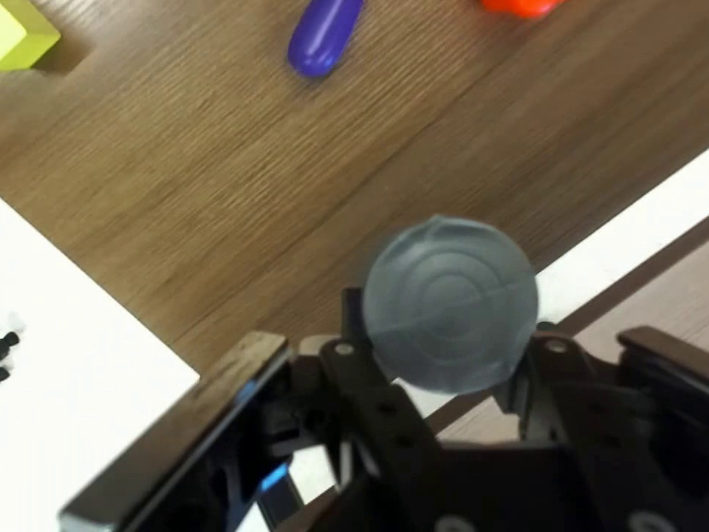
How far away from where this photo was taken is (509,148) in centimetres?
38.3

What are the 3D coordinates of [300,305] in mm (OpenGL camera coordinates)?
(-41, -29, -401)

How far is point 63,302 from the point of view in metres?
1.047

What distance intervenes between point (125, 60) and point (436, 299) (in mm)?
277

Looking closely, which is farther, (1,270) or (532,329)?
(1,270)

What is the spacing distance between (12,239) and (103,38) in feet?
2.738

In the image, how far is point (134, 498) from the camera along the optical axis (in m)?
0.080

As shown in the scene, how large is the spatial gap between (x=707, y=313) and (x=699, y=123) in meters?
0.160

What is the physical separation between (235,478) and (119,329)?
1.092 metres

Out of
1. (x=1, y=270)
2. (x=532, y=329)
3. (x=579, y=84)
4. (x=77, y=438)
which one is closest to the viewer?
(x=532, y=329)

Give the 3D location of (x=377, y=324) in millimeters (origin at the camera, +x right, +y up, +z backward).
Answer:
(6, -15, -136)

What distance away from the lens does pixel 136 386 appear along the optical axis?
115.3 centimetres

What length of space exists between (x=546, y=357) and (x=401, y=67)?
0.268m

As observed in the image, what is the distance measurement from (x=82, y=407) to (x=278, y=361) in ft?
3.980

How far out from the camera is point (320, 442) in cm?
12.3

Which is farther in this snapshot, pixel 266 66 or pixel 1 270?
pixel 1 270

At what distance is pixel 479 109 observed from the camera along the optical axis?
1.211 ft

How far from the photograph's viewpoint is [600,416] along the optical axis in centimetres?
9.8

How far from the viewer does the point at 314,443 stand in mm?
123

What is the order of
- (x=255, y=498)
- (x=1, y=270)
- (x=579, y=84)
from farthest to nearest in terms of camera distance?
(x=1, y=270) → (x=579, y=84) → (x=255, y=498)

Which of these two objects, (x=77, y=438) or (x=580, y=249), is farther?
(x=77, y=438)

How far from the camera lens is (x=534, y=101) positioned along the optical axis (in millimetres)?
373

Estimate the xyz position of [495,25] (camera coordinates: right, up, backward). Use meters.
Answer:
(0.090, 0.154, -0.352)
